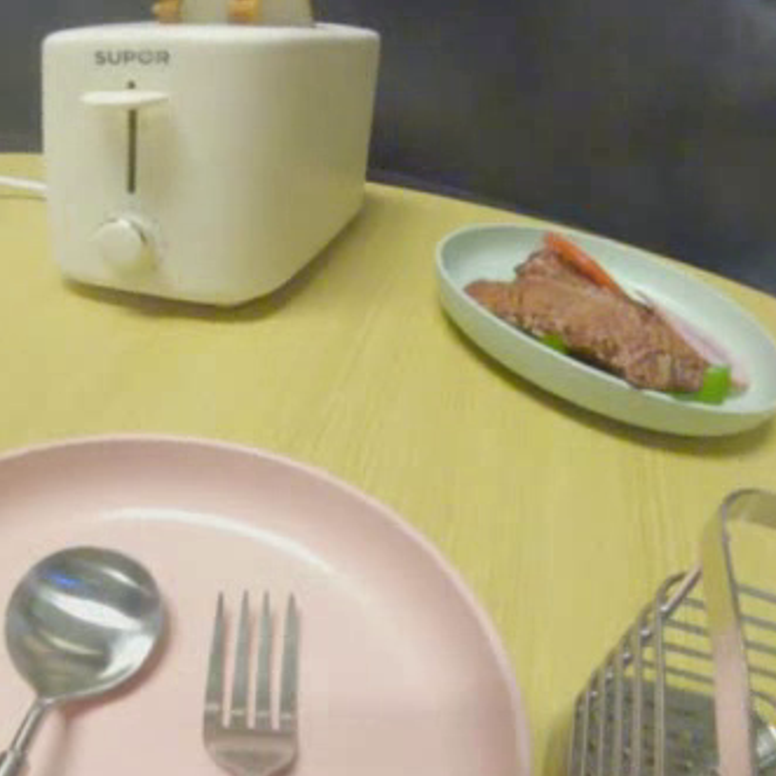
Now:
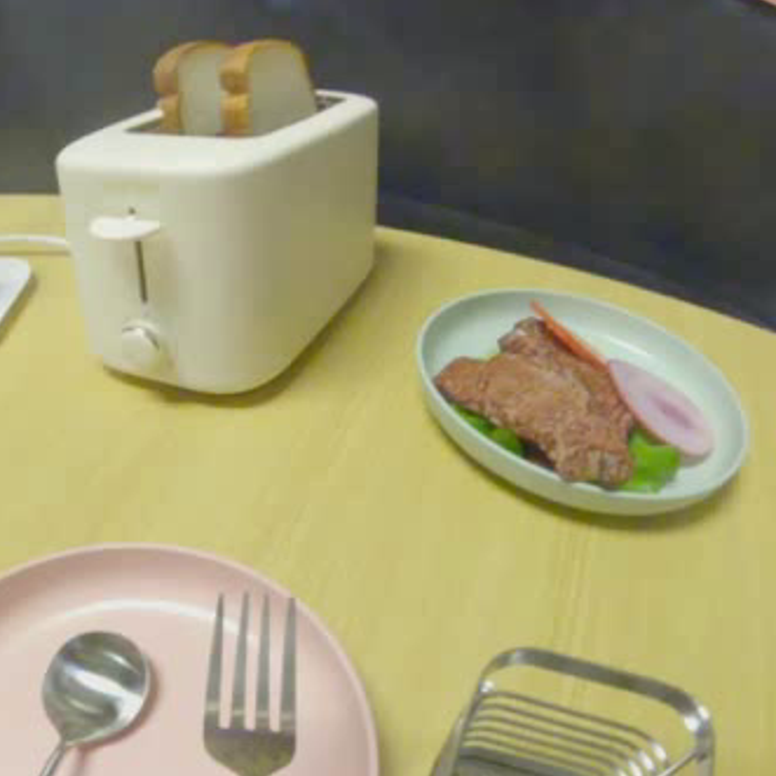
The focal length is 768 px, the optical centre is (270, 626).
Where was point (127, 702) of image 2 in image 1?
[132, 639]
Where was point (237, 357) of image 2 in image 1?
[238, 260]
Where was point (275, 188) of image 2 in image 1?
[290, 81]
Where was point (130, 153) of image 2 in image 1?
[128, 32]
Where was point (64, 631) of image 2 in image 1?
[37, 548]
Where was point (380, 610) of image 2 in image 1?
[445, 529]
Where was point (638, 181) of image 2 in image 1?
[621, 145]
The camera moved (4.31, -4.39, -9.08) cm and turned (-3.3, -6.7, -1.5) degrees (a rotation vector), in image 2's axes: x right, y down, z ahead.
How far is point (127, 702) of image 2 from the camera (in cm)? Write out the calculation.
Match in image 1: (132, 639)
Lens distortion: too large to triangulate
Estimated depth ≈ 30.3 cm
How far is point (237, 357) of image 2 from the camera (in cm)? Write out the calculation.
Match in image 1: (238, 260)
Lens distortion: too large to triangulate
Estimated depth ≈ 39.1 cm
